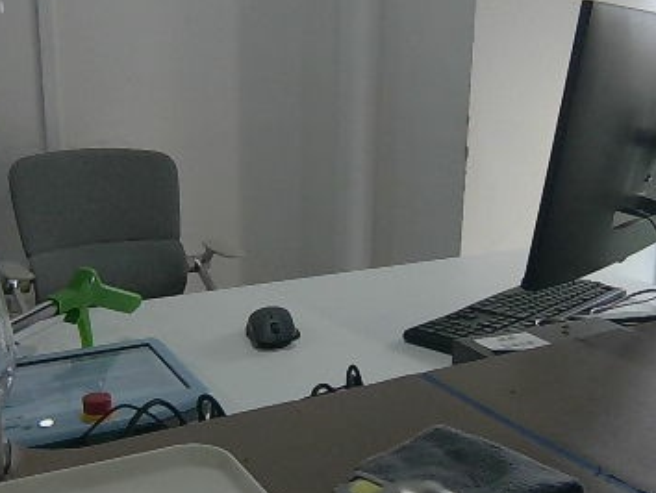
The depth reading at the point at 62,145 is 99 inches.
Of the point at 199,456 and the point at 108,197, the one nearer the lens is the point at 199,456.
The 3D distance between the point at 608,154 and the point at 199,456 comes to 25 inches.
